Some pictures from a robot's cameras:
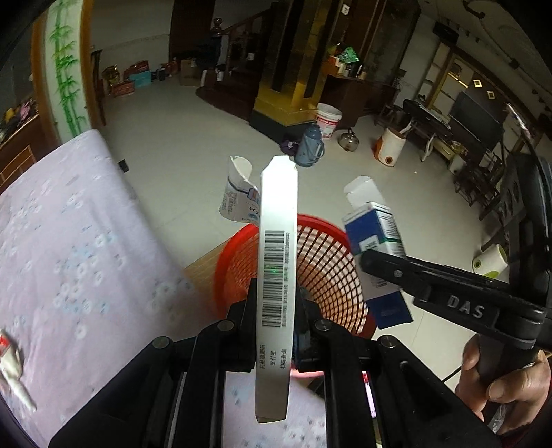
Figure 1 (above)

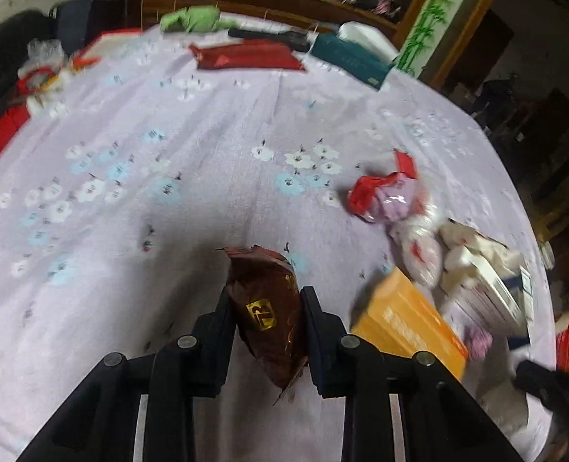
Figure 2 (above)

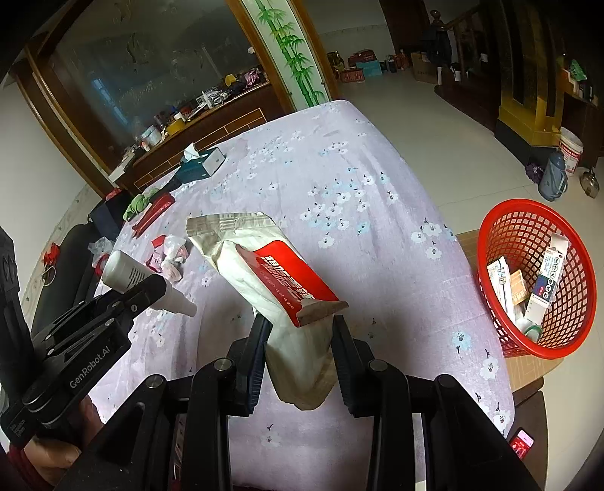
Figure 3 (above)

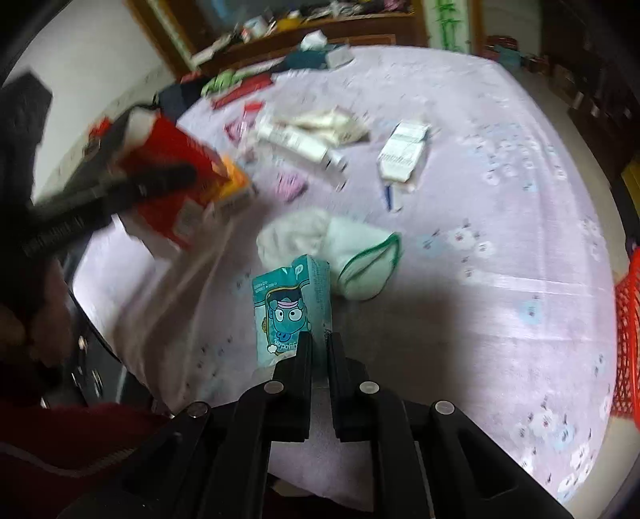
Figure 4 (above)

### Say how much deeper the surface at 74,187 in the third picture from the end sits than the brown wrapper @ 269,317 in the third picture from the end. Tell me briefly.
That's about 5.8 cm.

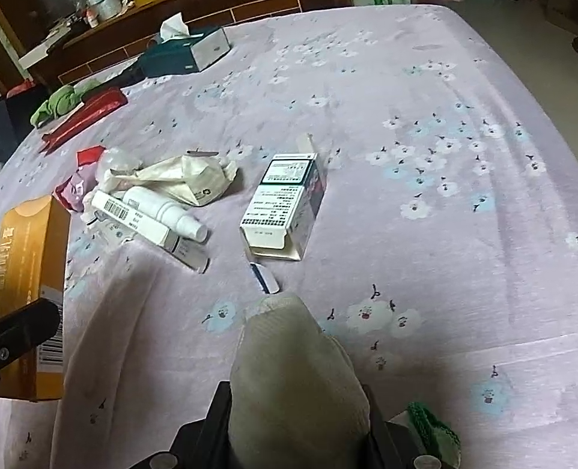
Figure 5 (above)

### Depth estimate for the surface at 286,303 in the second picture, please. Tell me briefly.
Somewhere near 9.9 cm.

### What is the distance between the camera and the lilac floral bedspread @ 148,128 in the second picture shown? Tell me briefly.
Roughly 20.2 cm from the viewpoint.

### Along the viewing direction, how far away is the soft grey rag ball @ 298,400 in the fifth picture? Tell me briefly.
Around 8.2 cm.

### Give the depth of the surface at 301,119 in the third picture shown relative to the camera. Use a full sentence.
The surface at 301,119 in the third picture shown sits about 60.7 cm away.

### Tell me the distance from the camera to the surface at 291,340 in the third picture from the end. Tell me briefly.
Somewhere near 10.0 cm.

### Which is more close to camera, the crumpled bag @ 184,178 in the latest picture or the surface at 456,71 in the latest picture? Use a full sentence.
The crumpled bag @ 184,178 in the latest picture is nearer the lens.

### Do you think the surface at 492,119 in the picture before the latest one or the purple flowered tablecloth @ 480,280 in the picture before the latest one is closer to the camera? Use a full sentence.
It looks like the purple flowered tablecloth @ 480,280 in the picture before the latest one is nearer.

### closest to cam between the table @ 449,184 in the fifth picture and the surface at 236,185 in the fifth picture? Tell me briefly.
Closer: the table @ 449,184 in the fifth picture

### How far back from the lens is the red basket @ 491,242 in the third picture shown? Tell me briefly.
About 21.7 cm.

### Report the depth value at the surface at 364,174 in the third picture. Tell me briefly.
The depth is 36.5 cm.

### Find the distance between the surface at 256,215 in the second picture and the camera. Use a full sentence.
The camera is 18.7 cm from the surface at 256,215 in the second picture.

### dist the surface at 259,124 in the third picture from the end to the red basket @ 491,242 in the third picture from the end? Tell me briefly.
Approximately 114.4 cm.

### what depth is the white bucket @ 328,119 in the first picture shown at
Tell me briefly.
Roughly 192.3 cm from the viewpoint.

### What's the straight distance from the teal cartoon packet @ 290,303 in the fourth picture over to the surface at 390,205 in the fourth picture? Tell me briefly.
13.5 cm or so.

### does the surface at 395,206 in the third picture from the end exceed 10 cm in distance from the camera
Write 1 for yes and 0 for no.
1

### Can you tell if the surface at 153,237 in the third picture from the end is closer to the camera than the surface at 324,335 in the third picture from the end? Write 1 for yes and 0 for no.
0

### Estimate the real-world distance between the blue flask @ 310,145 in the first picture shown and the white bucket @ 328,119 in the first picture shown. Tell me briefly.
Close to 65.8 cm.

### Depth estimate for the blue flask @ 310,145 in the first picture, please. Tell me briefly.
Roughly 155.5 cm.

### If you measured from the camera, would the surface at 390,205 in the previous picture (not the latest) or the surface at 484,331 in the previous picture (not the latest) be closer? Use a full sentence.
The surface at 484,331 in the previous picture (not the latest) is nearer the lens.

